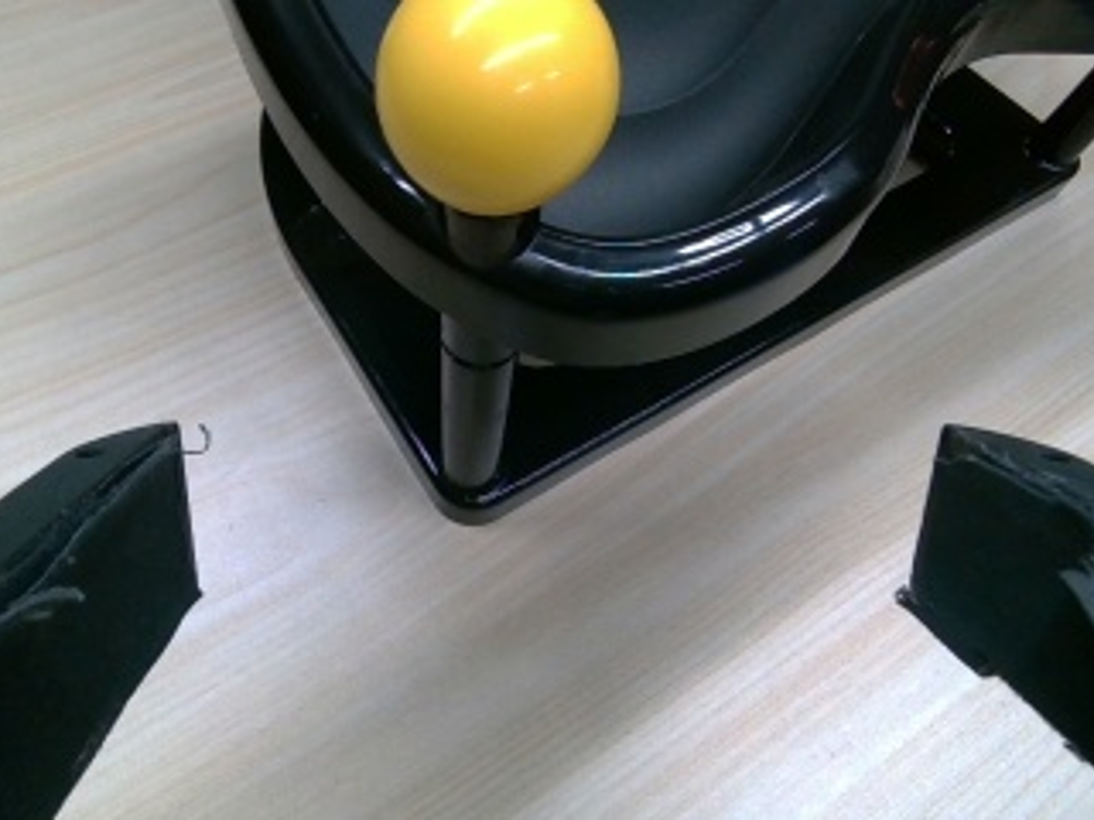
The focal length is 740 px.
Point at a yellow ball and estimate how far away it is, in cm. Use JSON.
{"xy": [497, 73], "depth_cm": 8.9}
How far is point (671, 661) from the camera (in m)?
0.195
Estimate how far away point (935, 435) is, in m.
0.229
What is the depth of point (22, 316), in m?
0.236
